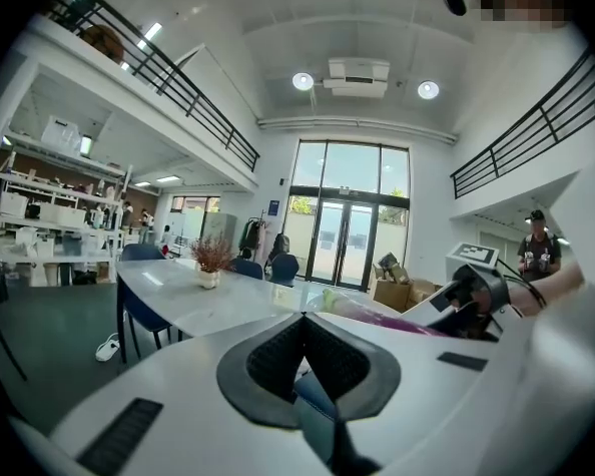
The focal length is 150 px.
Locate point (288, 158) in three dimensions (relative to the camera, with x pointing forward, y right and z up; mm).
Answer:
(3255, -200, 1825)

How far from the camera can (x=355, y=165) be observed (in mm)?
3059

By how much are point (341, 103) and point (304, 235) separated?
3.160 metres

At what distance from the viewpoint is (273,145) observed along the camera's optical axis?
132.18 inches

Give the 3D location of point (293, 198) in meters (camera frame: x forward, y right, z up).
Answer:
(3.321, -0.080, 0.876)

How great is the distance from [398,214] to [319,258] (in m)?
1.941

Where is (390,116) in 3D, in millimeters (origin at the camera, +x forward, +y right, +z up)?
(2461, 2002, 2655)

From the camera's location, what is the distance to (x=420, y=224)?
8.247 ft

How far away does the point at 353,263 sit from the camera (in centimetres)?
301.7

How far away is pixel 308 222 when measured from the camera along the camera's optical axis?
3.236m

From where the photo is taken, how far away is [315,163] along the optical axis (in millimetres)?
3237

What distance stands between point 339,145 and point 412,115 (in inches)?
74.75

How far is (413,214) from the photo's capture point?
2552 millimetres

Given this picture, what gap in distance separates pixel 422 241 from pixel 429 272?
0.644 m

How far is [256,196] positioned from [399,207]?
317.3cm

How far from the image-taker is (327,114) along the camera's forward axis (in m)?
2.756

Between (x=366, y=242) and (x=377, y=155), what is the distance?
6.523 ft

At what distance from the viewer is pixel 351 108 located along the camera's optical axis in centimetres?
264.6
